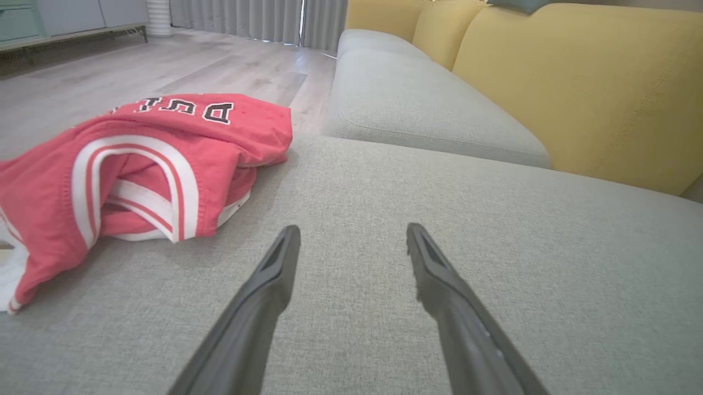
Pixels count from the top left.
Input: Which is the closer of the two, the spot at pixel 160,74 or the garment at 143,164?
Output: The garment at 143,164
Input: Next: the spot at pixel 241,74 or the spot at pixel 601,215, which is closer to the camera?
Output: The spot at pixel 601,215
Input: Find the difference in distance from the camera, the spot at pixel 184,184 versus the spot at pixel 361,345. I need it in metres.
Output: 0.028 m
